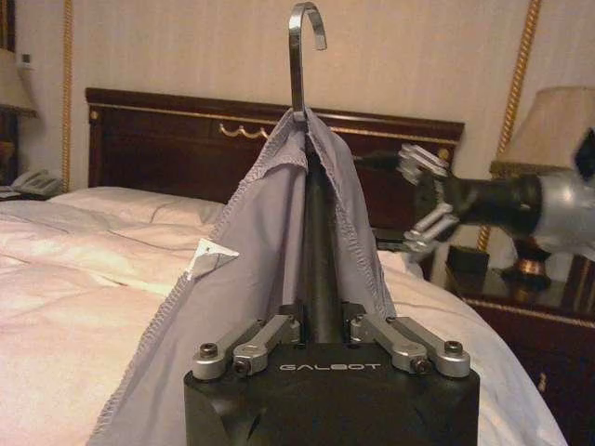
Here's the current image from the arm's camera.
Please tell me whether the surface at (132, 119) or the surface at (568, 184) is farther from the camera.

The surface at (132, 119)

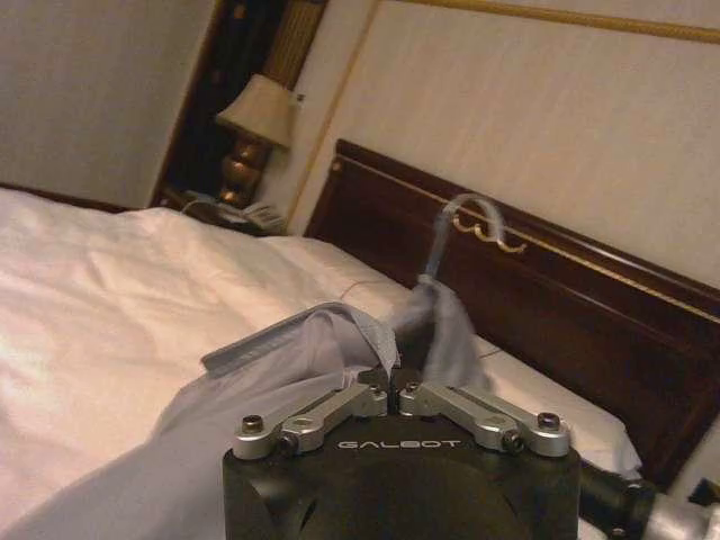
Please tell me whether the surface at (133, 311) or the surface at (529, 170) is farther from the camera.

The surface at (529, 170)

